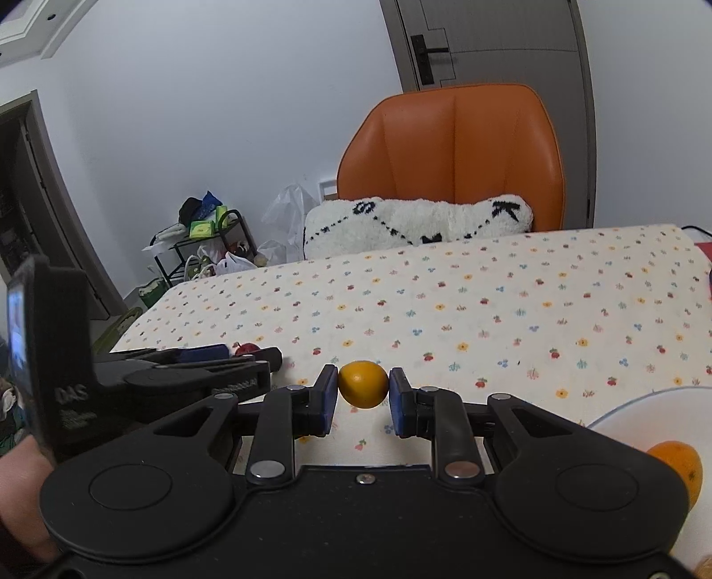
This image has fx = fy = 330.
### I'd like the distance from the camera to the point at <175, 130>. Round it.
1.5 m

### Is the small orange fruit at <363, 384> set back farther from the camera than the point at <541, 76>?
no

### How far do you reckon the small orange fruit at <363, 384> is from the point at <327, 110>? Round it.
1.5 m

